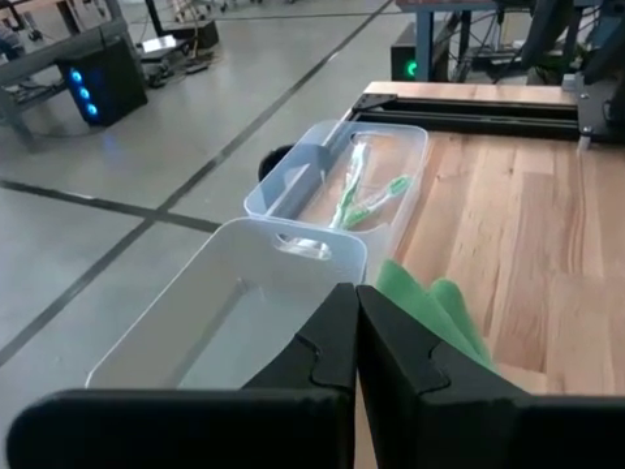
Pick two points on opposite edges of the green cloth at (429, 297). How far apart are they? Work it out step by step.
Physical size: about 9.9 cm
Opposite edges: (384, 263), (480, 335)
Size in the image = sqrt((480 - 384)^2 + (335 - 263)^2) = 120 px
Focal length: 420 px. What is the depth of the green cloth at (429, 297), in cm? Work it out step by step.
Distance = focal length * physical size / size in the image = 420 * 9.9 / 120 = 34.6 cm
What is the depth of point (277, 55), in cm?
408.0
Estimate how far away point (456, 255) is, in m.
0.427
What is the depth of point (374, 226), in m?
0.466
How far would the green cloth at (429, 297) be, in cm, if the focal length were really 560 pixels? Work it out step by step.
Distance = focal length * physical size / size in the image = 560 * 9.9 / 120 = 46.2 cm
